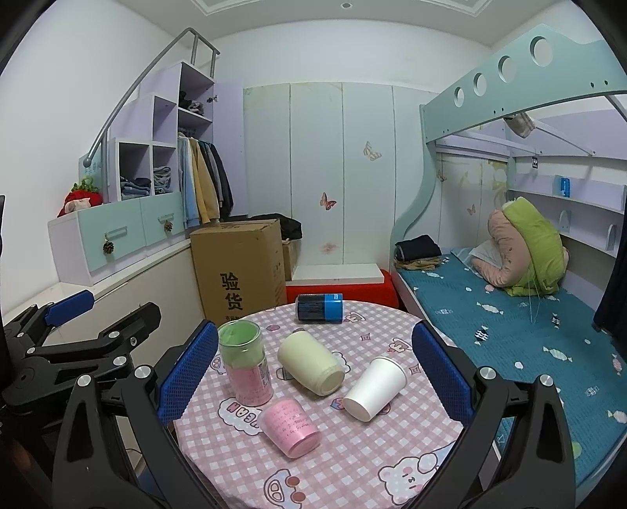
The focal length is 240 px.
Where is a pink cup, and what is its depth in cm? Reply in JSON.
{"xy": [284, 421], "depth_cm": 25.0}
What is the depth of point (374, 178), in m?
1.727
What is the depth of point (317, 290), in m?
1.605
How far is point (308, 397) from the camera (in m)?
0.352
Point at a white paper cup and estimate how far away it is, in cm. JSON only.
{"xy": [384, 379], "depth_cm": 30.9}
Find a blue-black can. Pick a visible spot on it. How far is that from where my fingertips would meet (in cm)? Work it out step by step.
Where the fingertips would meet: at (314, 321), depth: about 12.9 cm
Blue-black can: at (312, 306), depth: about 56.1 cm
Ahead = object depth - fingertip depth = 56.1 - 12.9 = 43.2 cm
Right of the fingertips: about -0.2 cm
Down from the fingertips: about 8.6 cm
Total distance = sqrt(ahead^2 + right^2 + down^2) = sqrt(43.2^2 + (-0.2)^2 + 8.6^2) = 44.0 cm
